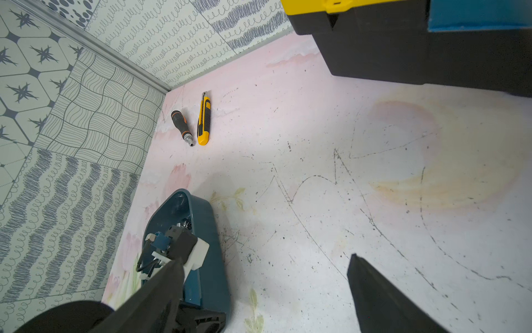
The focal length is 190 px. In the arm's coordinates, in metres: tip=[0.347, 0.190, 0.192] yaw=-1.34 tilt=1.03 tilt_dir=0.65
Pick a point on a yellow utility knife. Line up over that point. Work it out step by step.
Yellow utility knife: pixel (204, 121)
Spot straight below the gripper: (345, 263)
Offset right in the picture: about -0.290 m
Offset up in the picture: about 0.299 m
Picture right, in the arm's axes = (cos(yaw), sin(yaw)) = (cos(-1.34), sin(-1.34)) = (0.229, -0.973)
Picture up, in the arm's axes = (-sin(yaw), cos(yaw)) = (0.973, 0.229)
Move = offset right * picture right + offset up * picture up = -0.290 * (0.229, -0.973) + 0.299 * (0.973, 0.229) = (0.225, 0.351) m
New position = tip + move = (0.347, 0.190) + (0.225, 0.351) = (0.572, 0.541) m
Length of the move = sqrt(0.225^2 + 0.351^2) = 0.417 m
Lined up before moving (within 0.02 m)? 0.417 >= 0.02, so no
